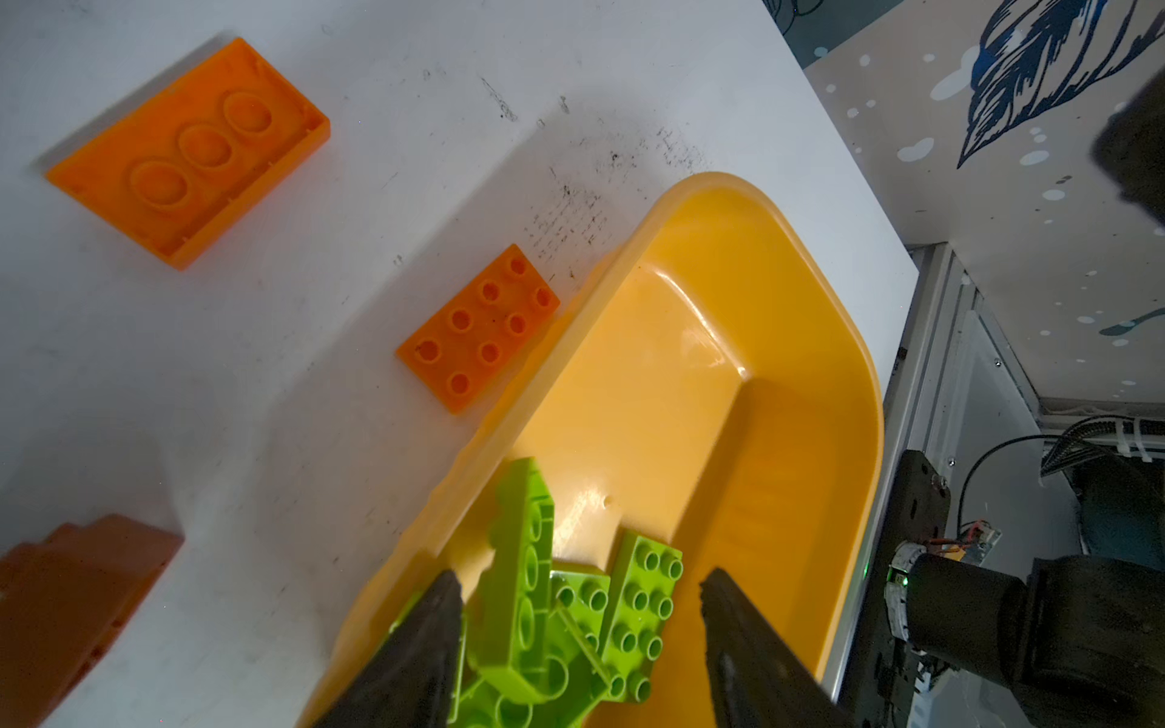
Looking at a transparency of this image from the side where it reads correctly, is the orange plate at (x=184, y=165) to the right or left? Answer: left
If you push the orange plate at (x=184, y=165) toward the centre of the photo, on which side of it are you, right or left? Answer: left
